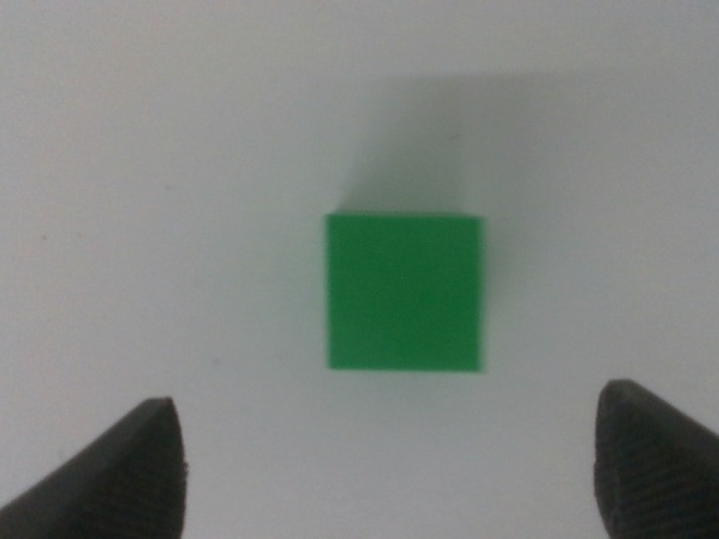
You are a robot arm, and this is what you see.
Let me know the depth of the surface at x=158, y=469.
Answer:
around 10.6 cm
I'd like to know which is nearer the camera: the surface at x=604, y=461 or the surface at x=551, y=509.
Answer:
the surface at x=604, y=461
Range to the surface at x=492, y=399?
Answer:
around 25.5 cm
Measure the surface at x=158, y=469 to the surface at x=560, y=220, straight line.
Answer:
around 18.2 cm
Say the depth of the surface at x=5, y=292.
Answer:
around 26.1 cm
How far back from the lens is the surface at x=560, y=220?
Answer:
around 24.7 cm
Estimate the camera's range to the surface at x=643, y=128.
Answer:
around 24.2 cm
